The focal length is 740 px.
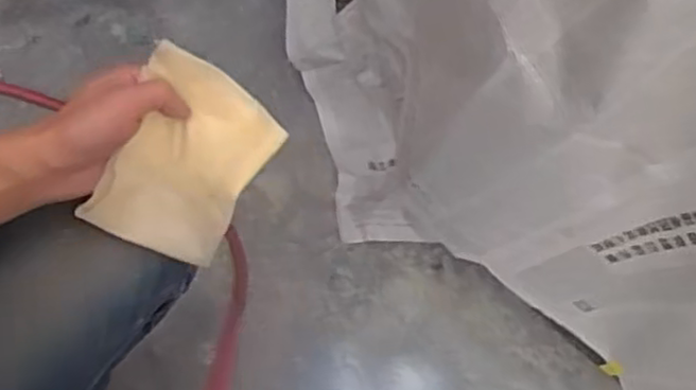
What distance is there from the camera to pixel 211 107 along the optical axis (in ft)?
1.732

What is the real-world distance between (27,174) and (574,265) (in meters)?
0.476

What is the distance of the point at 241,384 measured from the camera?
88.4 cm

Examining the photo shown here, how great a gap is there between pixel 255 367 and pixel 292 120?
0.333m

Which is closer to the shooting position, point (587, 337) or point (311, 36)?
point (587, 337)

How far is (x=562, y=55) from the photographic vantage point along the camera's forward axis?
0.508 meters

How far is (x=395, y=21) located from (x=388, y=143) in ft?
0.821

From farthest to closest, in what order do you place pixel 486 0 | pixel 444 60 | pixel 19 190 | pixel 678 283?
1. pixel 444 60
2. pixel 678 283
3. pixel 486 0
4. pixel 19 190

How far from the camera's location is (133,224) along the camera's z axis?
535 mm

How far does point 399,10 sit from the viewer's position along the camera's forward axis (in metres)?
0.754

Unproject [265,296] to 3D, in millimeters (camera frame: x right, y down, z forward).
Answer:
(-102, 126, 921)

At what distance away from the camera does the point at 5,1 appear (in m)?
1.062

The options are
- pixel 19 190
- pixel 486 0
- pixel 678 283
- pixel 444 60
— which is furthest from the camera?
pixel 444 60

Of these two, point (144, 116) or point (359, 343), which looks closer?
point (144, 116)

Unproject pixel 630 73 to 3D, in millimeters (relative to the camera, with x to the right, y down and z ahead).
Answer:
(177, -76, 464)

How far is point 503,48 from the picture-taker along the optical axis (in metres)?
0.538

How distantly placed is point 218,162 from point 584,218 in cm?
31.2

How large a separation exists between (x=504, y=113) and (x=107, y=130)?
0.951 ft

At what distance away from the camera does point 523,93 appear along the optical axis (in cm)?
54.1

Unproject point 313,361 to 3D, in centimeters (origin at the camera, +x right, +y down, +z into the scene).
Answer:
(-4.2, 20.3, 89.8)

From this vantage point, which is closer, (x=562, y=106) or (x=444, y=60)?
(x=562, y=106)

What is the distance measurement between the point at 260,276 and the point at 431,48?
14.93 inches

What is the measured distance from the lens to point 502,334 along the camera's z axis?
917 mm
